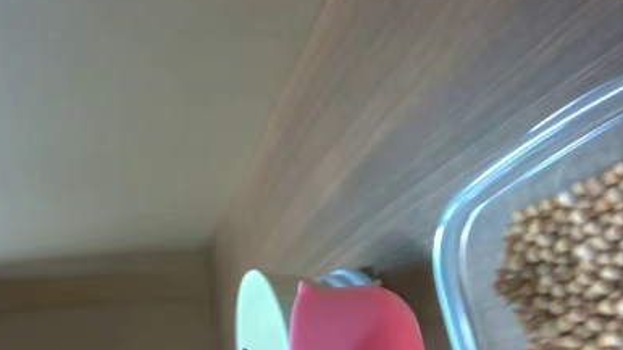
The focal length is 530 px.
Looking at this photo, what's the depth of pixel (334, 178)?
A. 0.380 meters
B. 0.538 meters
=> B. 0.538 meters
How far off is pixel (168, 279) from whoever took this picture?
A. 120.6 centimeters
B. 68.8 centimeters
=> A. 120.6 centimeters
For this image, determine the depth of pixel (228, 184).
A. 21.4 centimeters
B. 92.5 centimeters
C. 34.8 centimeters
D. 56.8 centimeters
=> B. 92.5 centimeters
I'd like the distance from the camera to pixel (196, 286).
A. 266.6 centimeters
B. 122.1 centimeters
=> B. 122.1 centimeters
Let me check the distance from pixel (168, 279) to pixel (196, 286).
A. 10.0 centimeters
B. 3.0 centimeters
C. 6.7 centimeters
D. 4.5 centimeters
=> C. 6.7 centimeters
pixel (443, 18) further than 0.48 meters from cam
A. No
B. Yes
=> A. No
